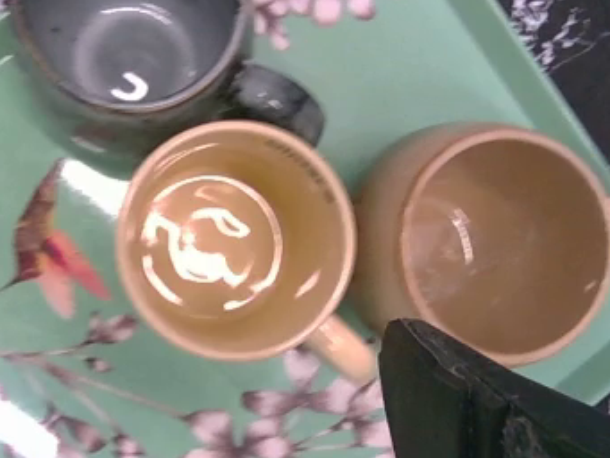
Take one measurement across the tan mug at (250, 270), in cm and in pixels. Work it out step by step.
True size ≈ 7.9 cm
Opposite edges: (236, 360), (273, 127)
Size in the image = √((273 - 236)² + (360 - 127)²) = 236 px
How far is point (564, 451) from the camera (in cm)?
7.6
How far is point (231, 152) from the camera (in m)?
0.271
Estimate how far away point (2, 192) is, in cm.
32.0
